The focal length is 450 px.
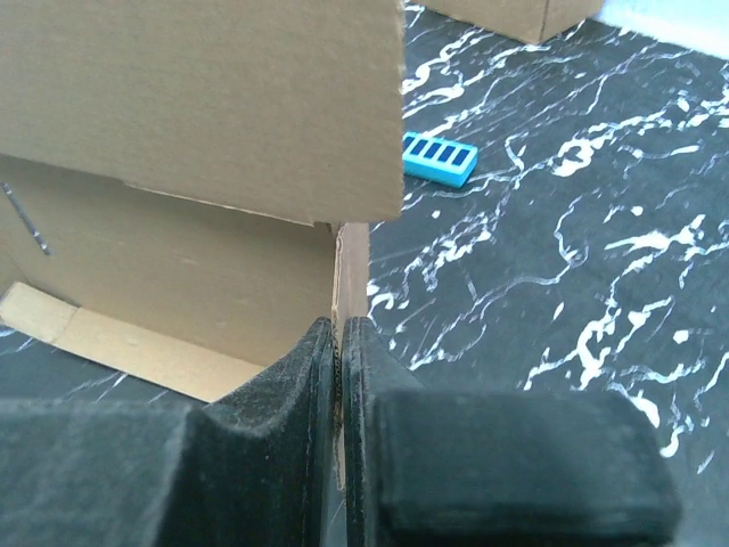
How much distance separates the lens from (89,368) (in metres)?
0.269

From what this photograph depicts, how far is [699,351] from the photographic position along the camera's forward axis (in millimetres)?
221

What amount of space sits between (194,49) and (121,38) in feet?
0.063

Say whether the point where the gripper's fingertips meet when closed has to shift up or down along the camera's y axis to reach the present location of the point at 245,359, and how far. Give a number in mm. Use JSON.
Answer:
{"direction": "down", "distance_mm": 29}

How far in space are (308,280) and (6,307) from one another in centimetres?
21.9

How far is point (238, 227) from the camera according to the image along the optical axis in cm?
18.1

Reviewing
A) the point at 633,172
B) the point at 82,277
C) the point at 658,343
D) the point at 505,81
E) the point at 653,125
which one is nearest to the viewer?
the point at 658,343

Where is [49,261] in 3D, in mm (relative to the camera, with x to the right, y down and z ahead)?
(-181, -9, 255)

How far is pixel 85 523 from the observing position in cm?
2.9

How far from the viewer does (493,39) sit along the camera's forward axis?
437 millimetres

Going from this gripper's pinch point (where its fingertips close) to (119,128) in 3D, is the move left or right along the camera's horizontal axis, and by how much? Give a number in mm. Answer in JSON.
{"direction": "left", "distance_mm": 56}

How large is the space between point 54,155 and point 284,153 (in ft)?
0.269

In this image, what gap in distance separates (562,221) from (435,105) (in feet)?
0.533

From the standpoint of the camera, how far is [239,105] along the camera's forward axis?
0.097m

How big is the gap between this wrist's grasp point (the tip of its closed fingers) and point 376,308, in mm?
116

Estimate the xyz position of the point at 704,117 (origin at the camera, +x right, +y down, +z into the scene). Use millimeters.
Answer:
(248, -117, 324)

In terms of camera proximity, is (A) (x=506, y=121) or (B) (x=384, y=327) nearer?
(B) (x=384, y=327)

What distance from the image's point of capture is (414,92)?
1.307 feet

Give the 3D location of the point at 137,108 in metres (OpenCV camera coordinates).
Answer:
(-0.056, -0.041, 0.108)

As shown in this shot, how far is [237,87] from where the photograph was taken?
0.094m

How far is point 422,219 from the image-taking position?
30.3 cm

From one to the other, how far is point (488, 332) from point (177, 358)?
177 millimetres

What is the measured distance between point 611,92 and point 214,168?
362 mm

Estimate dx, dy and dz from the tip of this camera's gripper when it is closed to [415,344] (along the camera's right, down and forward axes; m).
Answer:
(0.035, 0.020, 0.097)

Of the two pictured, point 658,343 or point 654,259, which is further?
point 654,259

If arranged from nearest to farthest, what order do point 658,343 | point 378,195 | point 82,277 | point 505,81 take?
point 378,195 < point 658,343 < point 82,277 < point 505,81

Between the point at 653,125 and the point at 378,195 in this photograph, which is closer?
the point at 378,195
